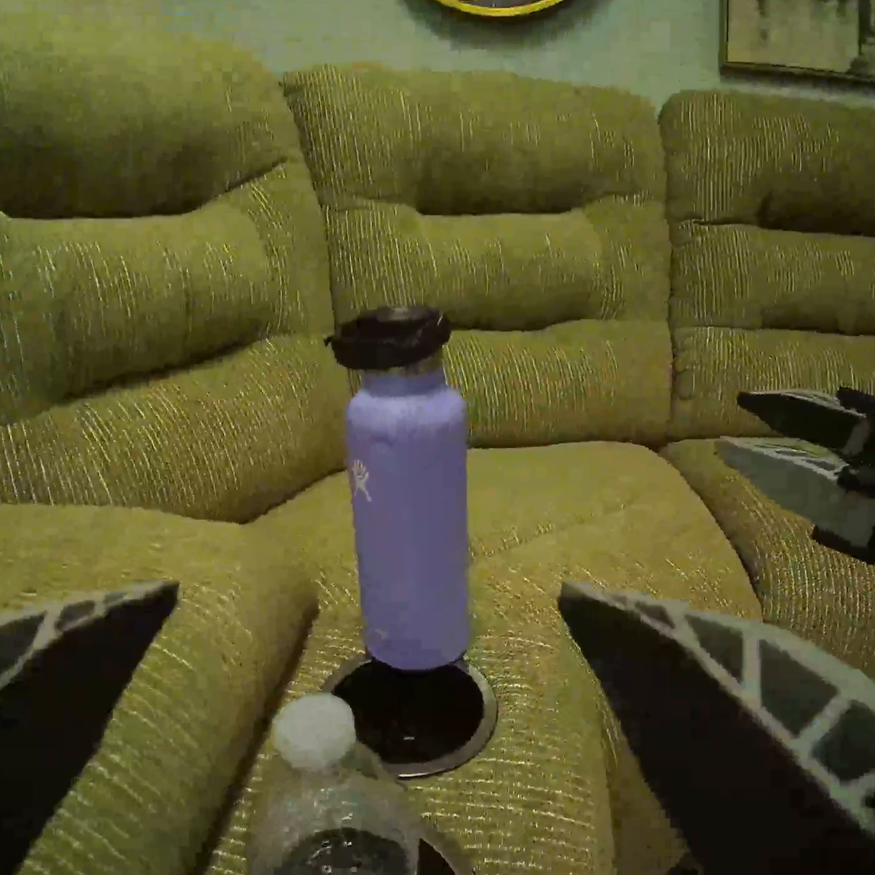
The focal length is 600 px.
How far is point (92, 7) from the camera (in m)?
1.290
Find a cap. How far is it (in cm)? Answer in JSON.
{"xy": [391, 337], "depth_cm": 32.6}
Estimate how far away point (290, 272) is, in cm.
85.8
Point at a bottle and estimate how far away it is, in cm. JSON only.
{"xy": [407, 414], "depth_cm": 34.1}
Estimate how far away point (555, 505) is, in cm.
75.1
